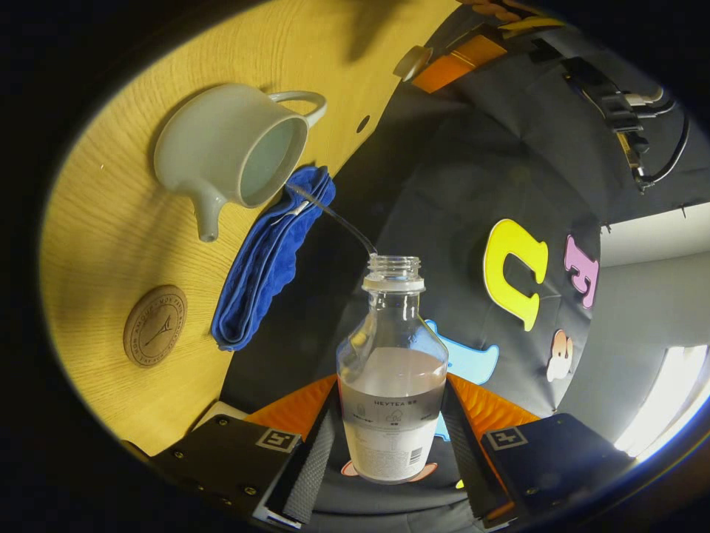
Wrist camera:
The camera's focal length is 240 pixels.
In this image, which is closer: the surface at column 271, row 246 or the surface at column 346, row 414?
The surface at column 346, row 414, by the look of it.
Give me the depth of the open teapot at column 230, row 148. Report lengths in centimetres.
8.3 cm.
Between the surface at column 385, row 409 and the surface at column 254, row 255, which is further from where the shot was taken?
I think the surface at column 254, row 255.
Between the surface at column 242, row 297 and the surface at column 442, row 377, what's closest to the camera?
the surface at column 442, row 377
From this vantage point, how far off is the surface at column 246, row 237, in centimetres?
Around 29.2 cm.
